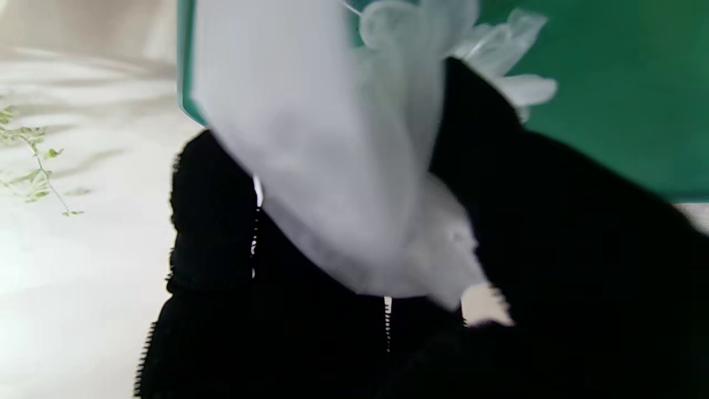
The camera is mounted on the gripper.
- the depth at the surface at column 124, row 234? Use cm.
- 31.4 centimetres
- hey which is further back, the surface at column 649, row 82 or the surface at column 131, row 227
- The surface at column 131, row 227
- In this picture, how far from the camera is the green inner wall at pixel column 626, row 82? Use cm.
- 12.4 centimetres
